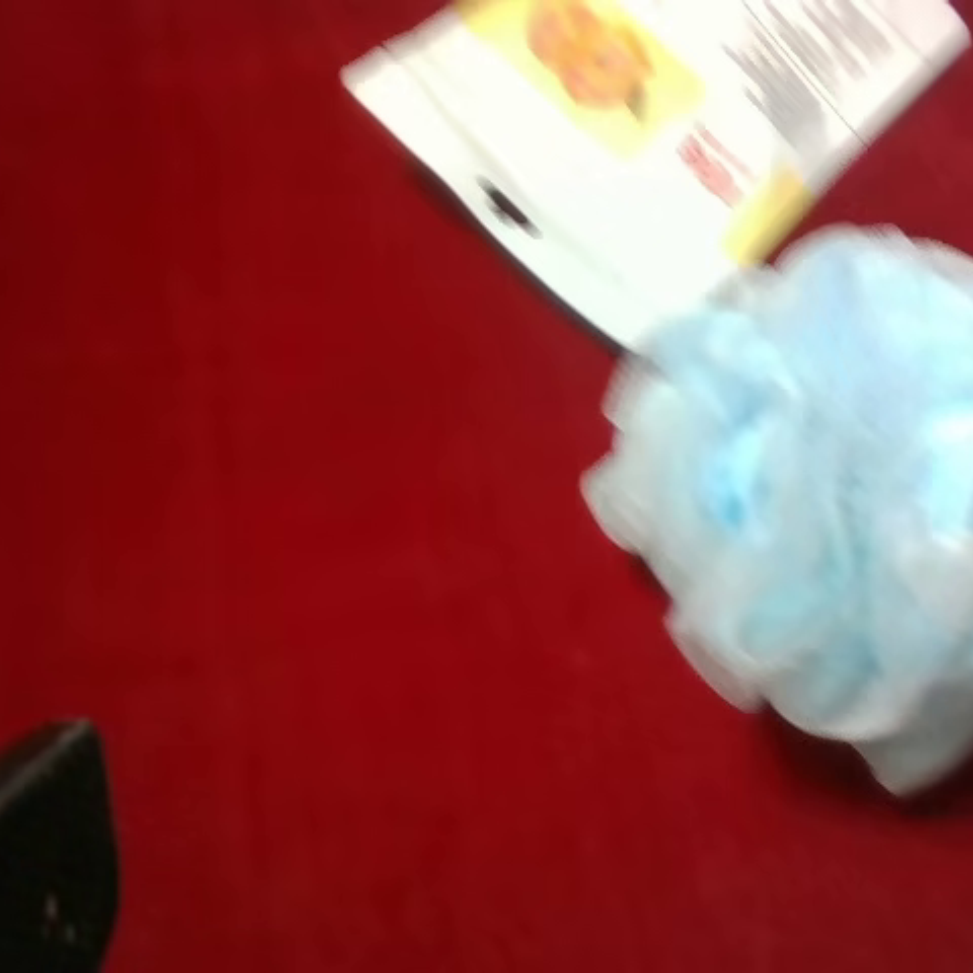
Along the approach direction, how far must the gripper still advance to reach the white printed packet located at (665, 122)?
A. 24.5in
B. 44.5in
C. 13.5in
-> C.
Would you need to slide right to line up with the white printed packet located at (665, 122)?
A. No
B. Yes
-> B.
